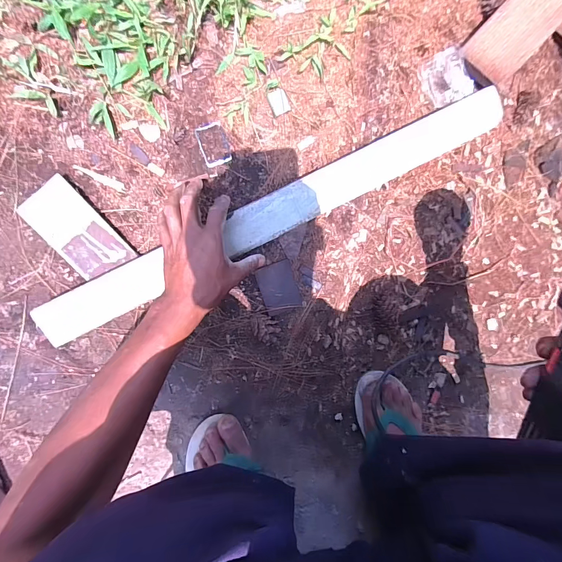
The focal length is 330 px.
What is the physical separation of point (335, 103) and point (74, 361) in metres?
0.556

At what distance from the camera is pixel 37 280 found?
48.3 centimetres

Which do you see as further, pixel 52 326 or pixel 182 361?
pixel 182 361

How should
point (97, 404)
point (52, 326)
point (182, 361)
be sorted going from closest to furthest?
point (97, 404) < point (52, 326) < point (182, 361)

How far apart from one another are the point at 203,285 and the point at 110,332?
0.217 meters

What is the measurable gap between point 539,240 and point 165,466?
72.7cm

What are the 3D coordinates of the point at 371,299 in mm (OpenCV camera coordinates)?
(151, 31, 551)

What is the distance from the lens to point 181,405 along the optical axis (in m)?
0.516

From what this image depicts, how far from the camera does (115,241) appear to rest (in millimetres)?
482

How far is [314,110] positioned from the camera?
52.0cm

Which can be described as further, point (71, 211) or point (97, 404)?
point (71, 211)

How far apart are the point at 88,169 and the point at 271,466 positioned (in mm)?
533

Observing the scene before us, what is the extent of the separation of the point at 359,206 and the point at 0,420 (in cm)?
61.8

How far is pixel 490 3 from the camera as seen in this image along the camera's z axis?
536 millimetres

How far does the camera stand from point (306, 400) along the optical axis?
1.788ft

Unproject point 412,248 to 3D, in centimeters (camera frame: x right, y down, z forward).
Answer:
(22.0, -5.5, 55.4)

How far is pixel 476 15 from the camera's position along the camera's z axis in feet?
1.792

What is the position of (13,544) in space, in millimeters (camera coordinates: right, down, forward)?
(-191, 188, 236)

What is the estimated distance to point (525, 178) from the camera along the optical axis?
1.861 feet

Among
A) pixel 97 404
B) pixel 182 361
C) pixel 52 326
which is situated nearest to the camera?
pixel 97 404

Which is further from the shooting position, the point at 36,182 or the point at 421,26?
the point at 421,26

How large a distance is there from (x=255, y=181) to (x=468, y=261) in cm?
38.7

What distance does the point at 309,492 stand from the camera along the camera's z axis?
1.775 feet
